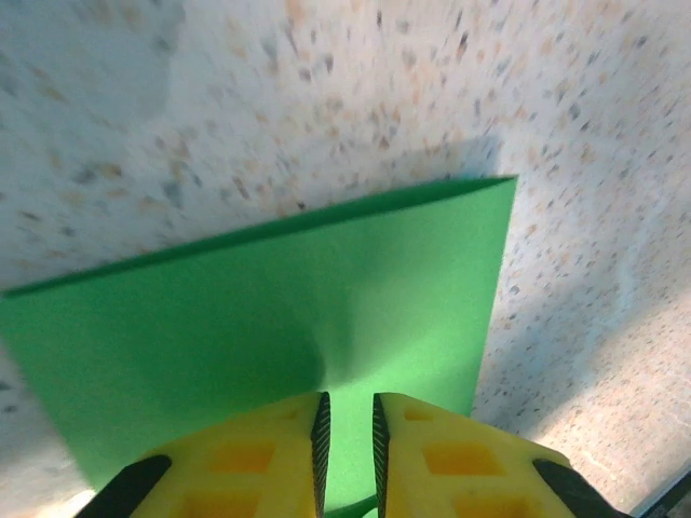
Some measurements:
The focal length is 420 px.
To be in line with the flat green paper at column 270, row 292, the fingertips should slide 0.6 in left.
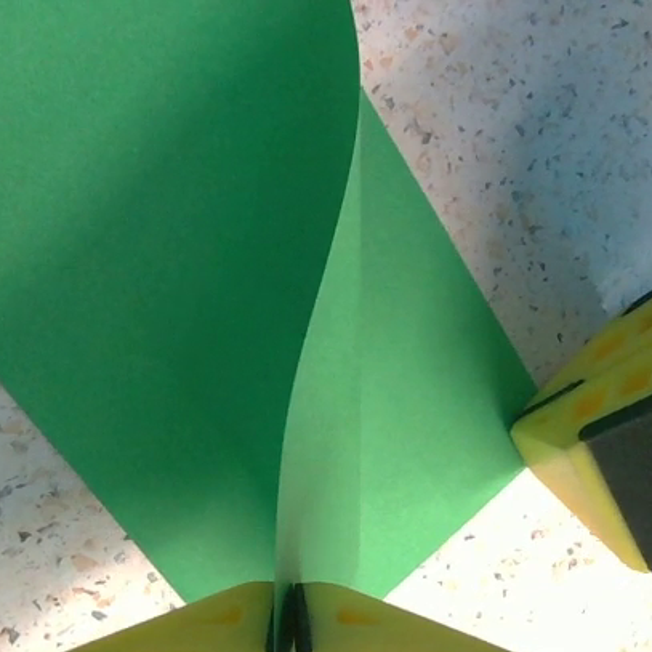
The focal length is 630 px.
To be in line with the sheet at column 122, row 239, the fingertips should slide 1.4 in left.
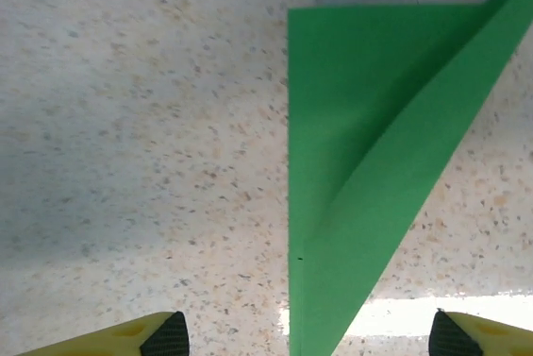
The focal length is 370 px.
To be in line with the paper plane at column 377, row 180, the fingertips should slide 1.2 in right.
